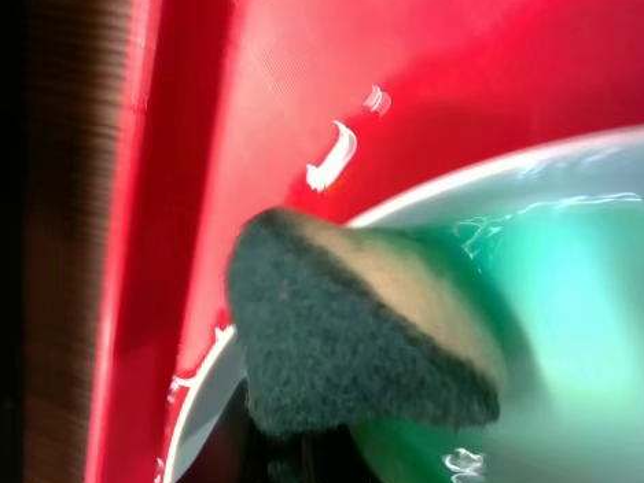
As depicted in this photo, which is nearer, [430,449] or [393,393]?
[393,393]

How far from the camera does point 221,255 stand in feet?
0.352

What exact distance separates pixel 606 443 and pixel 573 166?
0.171 ft

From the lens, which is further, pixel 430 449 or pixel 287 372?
pixel 430 449

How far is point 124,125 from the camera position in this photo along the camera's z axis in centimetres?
11.0

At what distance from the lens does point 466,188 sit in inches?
3.34

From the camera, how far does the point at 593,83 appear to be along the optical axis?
0.081m

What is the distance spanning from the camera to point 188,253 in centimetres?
10.7

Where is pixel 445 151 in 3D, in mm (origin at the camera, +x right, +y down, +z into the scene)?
(23, -17, 87)

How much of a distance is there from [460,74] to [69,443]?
0.153 metres

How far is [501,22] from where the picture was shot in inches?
3.26

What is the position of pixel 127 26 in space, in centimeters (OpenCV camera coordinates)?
(-4.7, -5.2, 10.4)

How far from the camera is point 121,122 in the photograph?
110mm

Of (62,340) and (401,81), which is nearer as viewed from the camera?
(401,81)

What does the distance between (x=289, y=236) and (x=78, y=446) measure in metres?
0.118

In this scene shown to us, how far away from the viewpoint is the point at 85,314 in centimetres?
12.4

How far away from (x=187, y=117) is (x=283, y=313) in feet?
0.172

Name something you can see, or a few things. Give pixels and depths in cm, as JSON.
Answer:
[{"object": "plate", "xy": [588, 229], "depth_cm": 8.0}]
